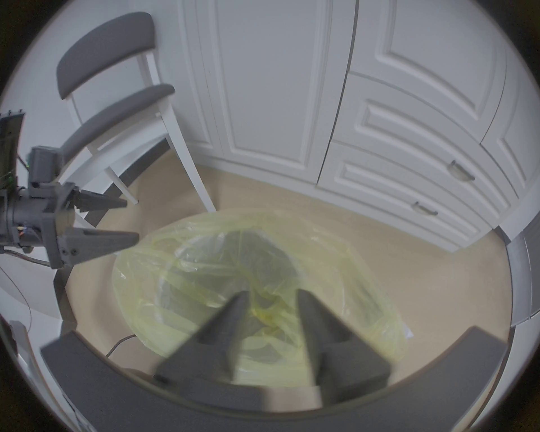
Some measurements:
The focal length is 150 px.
Depth-wise, of the surface at (325, 126) and the surface at (276, 176), the nearer is the surface at (325, 126).
Depth-wise, of the surface at (372, 274) and the surface at (397, 158), the nearer is the surface at (397, 158).
Depth-wise, of the surface at (252, 86) and the surface at (229, 144), the nearer is the surface at (252, 86).
The picture puts the surface at (376, 129) at a depth of 27.9cm.
